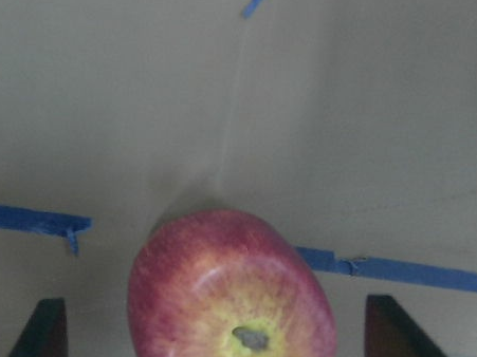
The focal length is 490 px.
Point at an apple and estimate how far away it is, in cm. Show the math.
Position in the image: (228, 306)
Endpoints: (128, 296), (325, 296)
Apparent span = 325 - 128 = 197 px
True span: about 6.7 cm
Distance = focal length * true span / apparent span = 490 * 6.7 / 197 = 16.7 cm
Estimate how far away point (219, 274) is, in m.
0.154
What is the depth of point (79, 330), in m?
0.215
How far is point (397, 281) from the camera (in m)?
0.225
